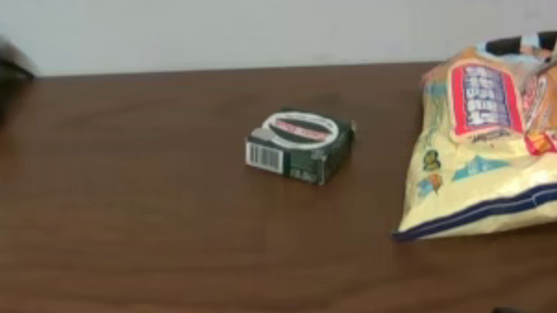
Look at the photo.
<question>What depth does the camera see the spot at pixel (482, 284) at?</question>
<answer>0.364 m</answer>
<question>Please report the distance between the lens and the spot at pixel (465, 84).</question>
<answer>0.459 m</answer>
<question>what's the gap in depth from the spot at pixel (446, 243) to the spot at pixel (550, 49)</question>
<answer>0.082 m</answer>
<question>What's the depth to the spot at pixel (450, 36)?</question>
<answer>0.629 m</answer>
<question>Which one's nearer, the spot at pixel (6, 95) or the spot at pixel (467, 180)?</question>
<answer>The spot at pixel (467, 180)</answer>
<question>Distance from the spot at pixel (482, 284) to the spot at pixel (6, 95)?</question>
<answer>0.450 m</answer>
